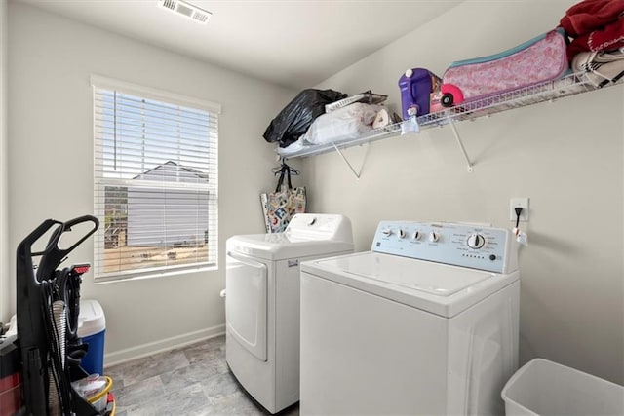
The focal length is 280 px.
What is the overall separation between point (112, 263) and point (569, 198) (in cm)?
284

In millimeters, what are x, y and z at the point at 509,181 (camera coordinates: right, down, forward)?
(1065, -142, 1503)

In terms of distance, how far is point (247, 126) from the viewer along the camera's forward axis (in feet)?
8.82

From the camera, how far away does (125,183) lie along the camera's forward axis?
2111 millimetres

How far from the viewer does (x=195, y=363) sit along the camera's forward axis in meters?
2.09

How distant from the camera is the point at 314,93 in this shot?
2246 millimetres

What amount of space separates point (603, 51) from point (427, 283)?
1.05 m

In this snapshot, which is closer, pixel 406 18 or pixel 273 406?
pixel 273 406

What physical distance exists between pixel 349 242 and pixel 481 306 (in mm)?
1038

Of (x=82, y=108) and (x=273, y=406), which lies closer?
(x=273, y=406)

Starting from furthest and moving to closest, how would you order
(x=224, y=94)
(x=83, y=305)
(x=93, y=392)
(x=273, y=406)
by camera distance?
(x=224, y=94), (x=83, y=305), (x=273, y=406), (x=93, y=392)

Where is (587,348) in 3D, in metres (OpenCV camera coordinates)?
(1.26, 0.64, 1.28)

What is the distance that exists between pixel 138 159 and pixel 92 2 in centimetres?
100

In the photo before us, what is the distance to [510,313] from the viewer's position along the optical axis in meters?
1.12

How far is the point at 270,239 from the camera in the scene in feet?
6.17

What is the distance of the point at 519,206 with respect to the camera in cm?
146

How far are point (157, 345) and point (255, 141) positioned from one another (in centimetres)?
195

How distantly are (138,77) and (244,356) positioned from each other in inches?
85.8

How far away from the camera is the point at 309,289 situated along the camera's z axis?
1246mm

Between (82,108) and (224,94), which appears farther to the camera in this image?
(224,94)

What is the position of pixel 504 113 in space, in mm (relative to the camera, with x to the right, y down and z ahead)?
(1047, -514, 1515)

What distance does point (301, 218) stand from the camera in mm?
2238

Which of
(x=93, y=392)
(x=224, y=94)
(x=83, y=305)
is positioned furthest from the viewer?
(x=224, y=94)
